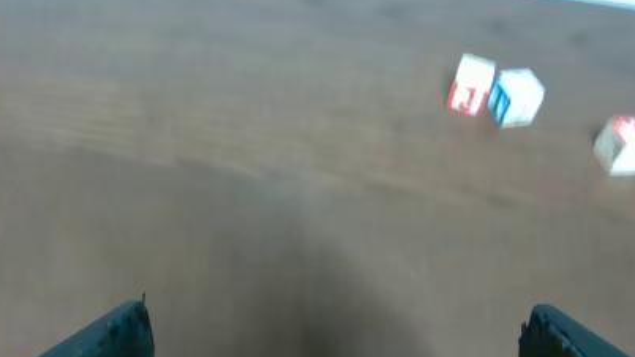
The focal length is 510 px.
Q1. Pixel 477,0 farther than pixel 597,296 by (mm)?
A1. 234

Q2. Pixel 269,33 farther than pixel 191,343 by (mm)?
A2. 195

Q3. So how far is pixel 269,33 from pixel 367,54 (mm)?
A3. 95

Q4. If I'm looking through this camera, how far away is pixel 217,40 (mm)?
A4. 466

